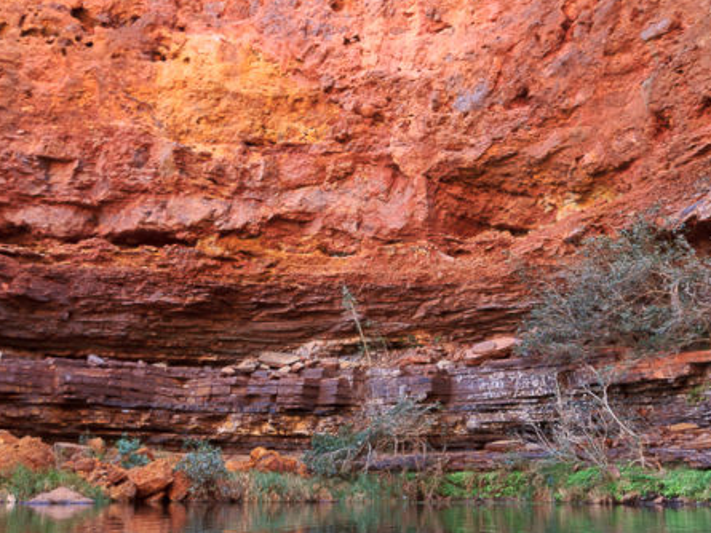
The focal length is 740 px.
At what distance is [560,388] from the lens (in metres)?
13.2

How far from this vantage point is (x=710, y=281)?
1237 centimetres

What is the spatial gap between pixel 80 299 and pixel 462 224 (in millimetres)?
8730

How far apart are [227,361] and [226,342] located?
44 cm

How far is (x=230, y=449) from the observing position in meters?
14.9

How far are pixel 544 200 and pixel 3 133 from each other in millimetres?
12382

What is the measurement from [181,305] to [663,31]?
11.9 m

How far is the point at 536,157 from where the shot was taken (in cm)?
1702

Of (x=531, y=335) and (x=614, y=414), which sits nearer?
(x=614, y=414)

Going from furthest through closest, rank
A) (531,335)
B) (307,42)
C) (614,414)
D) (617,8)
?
(307,42) → (617,8) → (531,335) → (614,414)

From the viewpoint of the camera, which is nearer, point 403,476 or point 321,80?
point 403,476

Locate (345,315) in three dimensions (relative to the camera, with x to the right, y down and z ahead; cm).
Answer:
(-18, 113, 1665)

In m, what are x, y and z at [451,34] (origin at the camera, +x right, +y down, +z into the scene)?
(2.47, -5.82, 19.15)

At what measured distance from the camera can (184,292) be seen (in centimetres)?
1636

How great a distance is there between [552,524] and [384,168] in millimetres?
13971

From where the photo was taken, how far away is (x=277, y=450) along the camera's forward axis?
14843mm

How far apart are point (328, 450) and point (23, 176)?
9.43m

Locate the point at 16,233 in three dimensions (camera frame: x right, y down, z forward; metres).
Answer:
(-7.44, -0.67, 16.90)

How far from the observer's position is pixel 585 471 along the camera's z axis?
35.8 feet

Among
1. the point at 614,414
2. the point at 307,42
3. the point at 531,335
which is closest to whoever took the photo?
the point at 614,414

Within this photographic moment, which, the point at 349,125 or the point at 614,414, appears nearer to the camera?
the point at 614,414

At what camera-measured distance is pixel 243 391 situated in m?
15.3

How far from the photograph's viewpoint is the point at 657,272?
13444mm
